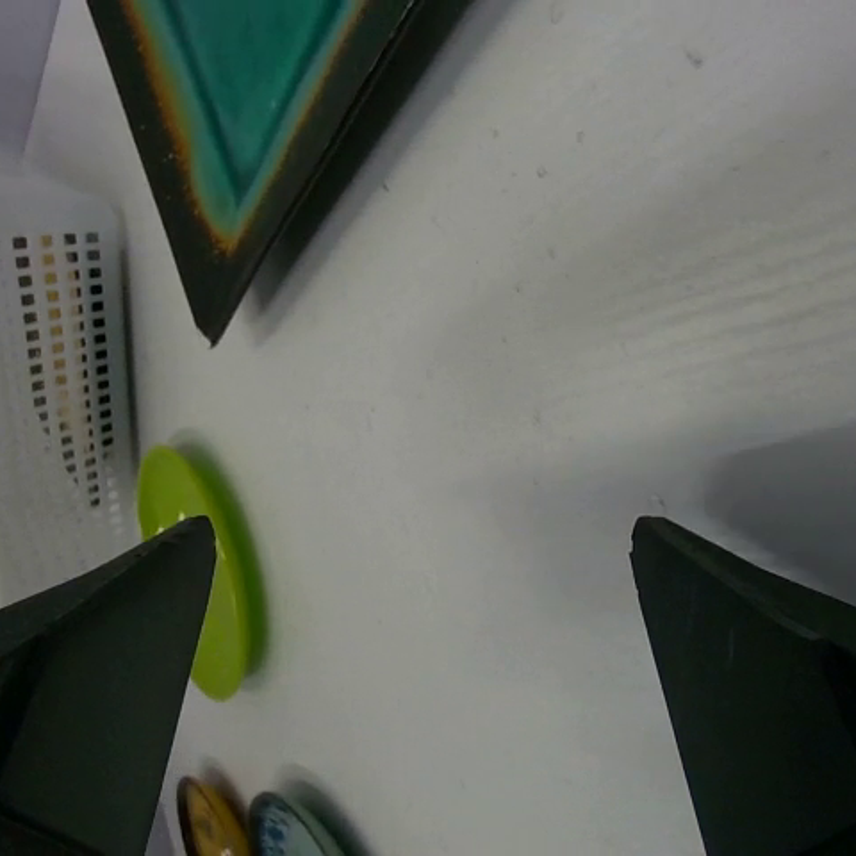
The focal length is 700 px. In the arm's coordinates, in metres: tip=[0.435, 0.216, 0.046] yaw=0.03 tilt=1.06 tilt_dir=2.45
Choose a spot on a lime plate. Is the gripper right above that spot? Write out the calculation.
Lime plate: at (182, 485)
Spot straight below the gripper: (590, 492)
Offset right in the image: about -0.285 m
Offset up in the image: about -0.063 m
Image right, in the arm's axes = (cos(yaw), sin(yaw)) = (cos(0.03), sin(0.03)) = (1.000, 0.030)
Image up, in the arm's axes = (-sin(yaw), cos(yaw)) = (-0.030, 1.000)
Move = offset right * image right + offset up * image up = -0.285 * (1.000, 0.030) + (-0.063) * (-0.030, 1.000) = (-0.283, -0.072) m
New position = tip + move = (0.435, 0.216) + (-0.283, -0.072) = (0.152, 0.144) m
Length of the move = sqrt((-0.283)^2 + (-0.072)^2) = 0.292 m
Lined up (within 0.02 m)? 0.292 >= 0.02, so no
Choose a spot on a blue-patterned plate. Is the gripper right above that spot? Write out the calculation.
Blue-patterned plate: at (286, 830)
Spot straight below the gripper: (590, 492)
Offset right in the image: about -0.181 m
Offset up in the image: about -0.230 m
Image right, in the arm's axes = (cos(yaw), sin(yaw)) = (cos(0.03), sin(0.03)) = (1.000, 0.030)
Image up, in the arm's axes = (-sin(yaw), cos(yaw)) = (-0.030, 1.000)
Move = offset right * image right + offset up * image up = -0.181 * (1.000, 0.030) + (-0.230) * (-0.030, 1.000) = (-0.174, -0.235) m
New position = tip + move = (0.435, 0.216) + (-0.174, -0.235) = (0.261, -0.019) m
Length of the move = sqrt((-0.174)^2 + (-0.235)^2) = 0.292 m
Lined up (within 0.02 m)? 0.292 >= 0.02, so no
